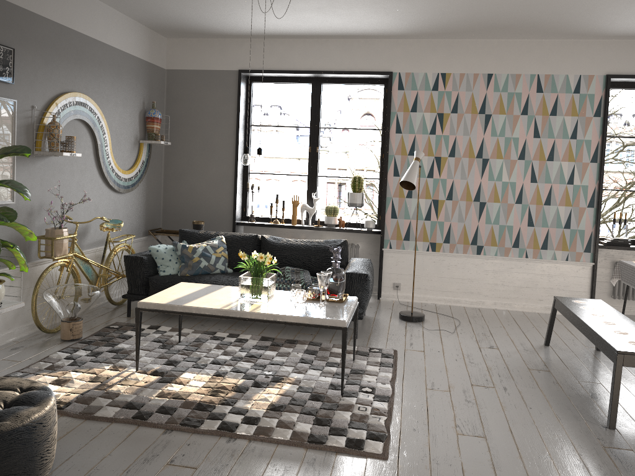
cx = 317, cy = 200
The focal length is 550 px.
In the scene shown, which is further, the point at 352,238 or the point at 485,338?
the point at 352,238

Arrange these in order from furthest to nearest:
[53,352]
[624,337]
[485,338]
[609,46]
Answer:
[609,46]
[485,338]
[53,352]
[624,337]

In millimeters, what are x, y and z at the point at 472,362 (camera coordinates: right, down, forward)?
(1224, 1280, 4323)

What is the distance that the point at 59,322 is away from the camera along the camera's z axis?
16.1 feet

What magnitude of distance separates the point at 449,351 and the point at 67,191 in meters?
3.64

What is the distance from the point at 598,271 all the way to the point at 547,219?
3.00ft

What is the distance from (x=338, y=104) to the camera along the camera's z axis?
3740 centimetres

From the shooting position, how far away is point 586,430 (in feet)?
10.6

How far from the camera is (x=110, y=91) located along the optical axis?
5.56 metres

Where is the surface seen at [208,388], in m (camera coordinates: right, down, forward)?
(-0.70, 1.21, 3.54)

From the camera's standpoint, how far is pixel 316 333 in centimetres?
493

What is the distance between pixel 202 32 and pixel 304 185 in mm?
31693

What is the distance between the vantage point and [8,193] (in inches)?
166

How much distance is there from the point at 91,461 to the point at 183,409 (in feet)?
2.13

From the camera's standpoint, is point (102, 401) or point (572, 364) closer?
point (102, 401)

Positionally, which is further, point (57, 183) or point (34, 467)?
point (57, 183)

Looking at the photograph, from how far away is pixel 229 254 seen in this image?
5.50 metres

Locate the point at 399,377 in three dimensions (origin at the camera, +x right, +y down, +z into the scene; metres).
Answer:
(0.59, 1.27, 3.93)

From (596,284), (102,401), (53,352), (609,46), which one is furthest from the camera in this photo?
(596,284)

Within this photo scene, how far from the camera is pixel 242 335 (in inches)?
184

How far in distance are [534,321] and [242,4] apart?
14.2ft

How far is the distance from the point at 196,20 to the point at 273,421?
14.1 feet

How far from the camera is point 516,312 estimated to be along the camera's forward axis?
6.03 meters
